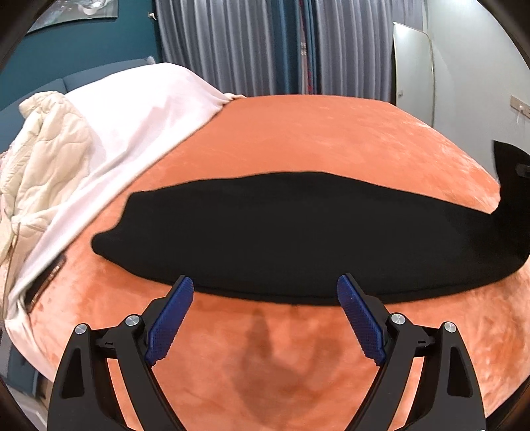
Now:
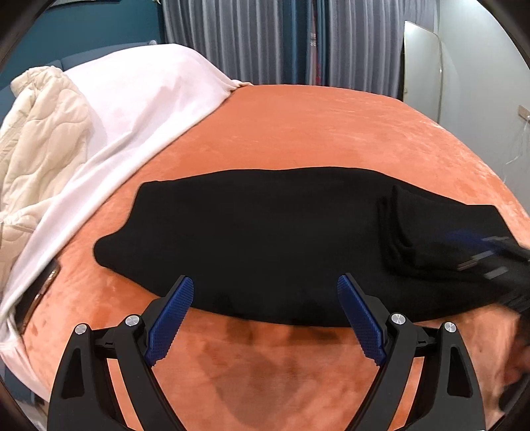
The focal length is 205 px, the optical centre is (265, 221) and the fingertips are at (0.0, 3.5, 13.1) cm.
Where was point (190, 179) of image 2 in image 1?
[170, 188]
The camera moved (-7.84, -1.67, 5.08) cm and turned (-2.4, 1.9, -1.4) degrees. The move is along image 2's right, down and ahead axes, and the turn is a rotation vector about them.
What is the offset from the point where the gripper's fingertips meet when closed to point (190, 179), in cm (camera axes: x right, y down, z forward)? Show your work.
Same point in image 1: (170, 188)
Lens distortion: too large to triangulate
Depth ≈ 26.9 cm
Right of the camera ≈ -10.6 cm
Down from the camera ≈ -5.9 cm
Offset = (right, down, depth) − fingertips = (-10.6, -5.9, 26.9) − (0.0, 3.5, 13.1) = (-10.6, -9.4, 13.8) cm
If I closed now, would that point be between the fingertips? no
